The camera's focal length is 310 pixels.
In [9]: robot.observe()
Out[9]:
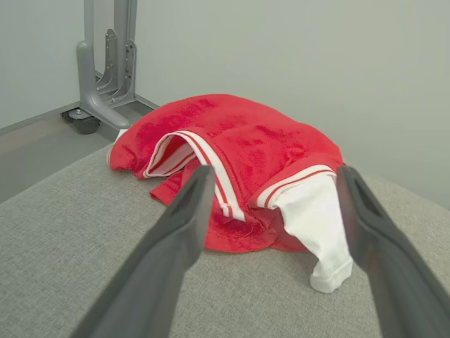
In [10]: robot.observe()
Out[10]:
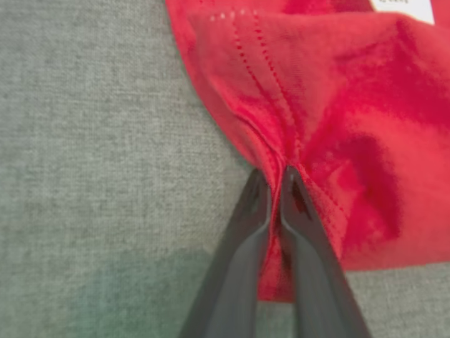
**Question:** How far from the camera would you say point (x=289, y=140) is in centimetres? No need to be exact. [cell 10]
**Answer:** 9

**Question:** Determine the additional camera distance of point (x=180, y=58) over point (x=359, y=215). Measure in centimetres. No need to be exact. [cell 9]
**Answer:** 78

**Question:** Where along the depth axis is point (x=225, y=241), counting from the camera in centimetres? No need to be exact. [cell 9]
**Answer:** 27

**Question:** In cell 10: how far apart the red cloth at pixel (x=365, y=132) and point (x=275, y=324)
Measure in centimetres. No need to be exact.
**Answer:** 6

